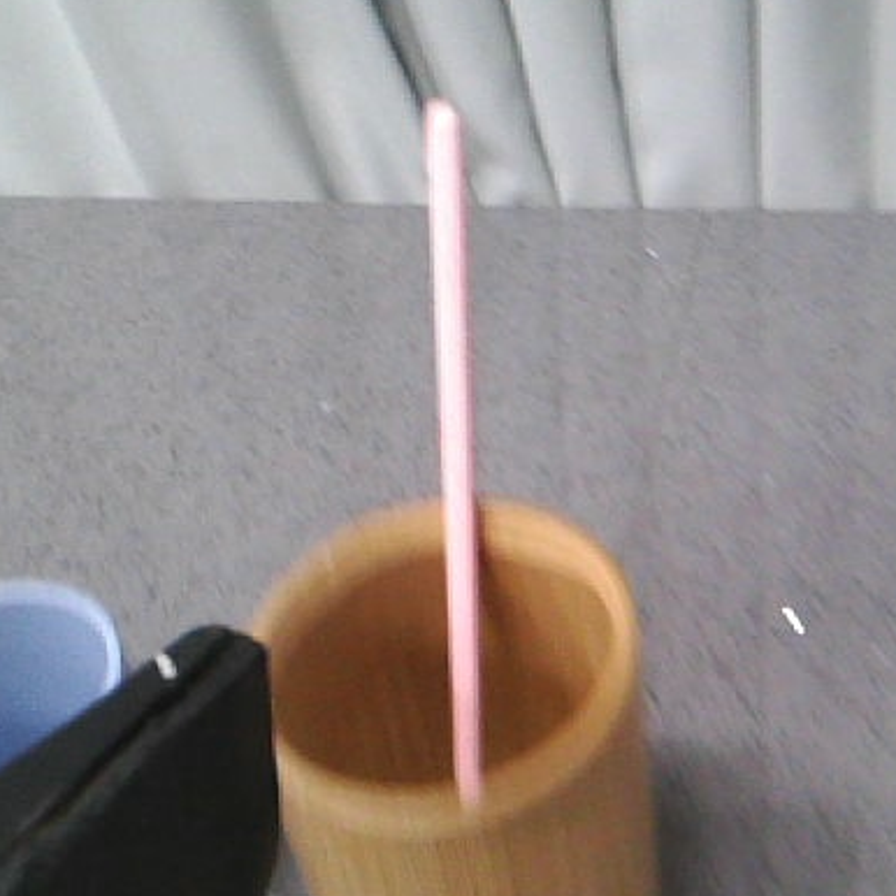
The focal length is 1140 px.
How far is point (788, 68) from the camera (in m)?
0.596
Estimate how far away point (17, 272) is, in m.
0.648
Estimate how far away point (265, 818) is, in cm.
11.4
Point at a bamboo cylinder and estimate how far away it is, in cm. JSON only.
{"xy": [535, 878], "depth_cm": 22.0}
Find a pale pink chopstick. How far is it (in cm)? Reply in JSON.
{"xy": [442, 124], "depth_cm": 24.8}
